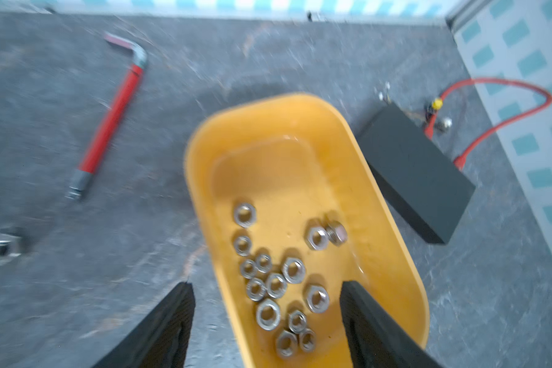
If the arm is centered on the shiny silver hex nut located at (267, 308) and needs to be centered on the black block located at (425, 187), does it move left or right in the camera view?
right
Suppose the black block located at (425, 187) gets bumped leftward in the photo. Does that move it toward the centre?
yes
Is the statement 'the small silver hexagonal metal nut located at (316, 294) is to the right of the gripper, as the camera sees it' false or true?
true
